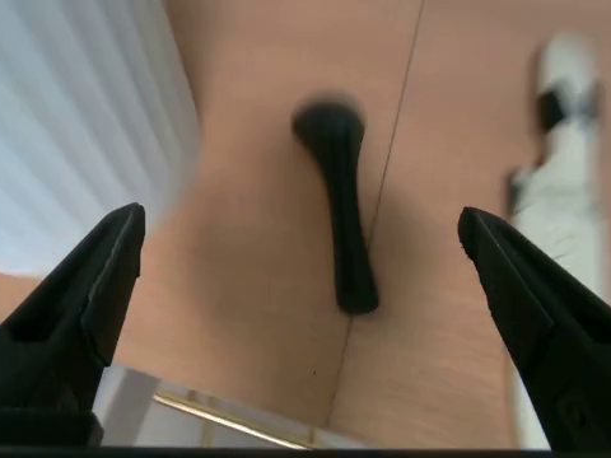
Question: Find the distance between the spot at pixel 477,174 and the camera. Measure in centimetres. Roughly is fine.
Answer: Around 29 centimetres.

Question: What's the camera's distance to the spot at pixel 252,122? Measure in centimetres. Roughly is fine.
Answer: Around 30 centimetres.

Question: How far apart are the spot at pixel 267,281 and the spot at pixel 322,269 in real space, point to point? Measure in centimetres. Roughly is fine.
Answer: Around 3 centimetres.

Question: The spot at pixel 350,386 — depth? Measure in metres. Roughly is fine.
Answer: Around 0.21 metres.

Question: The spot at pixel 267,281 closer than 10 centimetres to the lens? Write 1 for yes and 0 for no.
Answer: 0

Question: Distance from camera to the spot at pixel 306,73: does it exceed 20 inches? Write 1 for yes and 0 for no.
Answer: 0

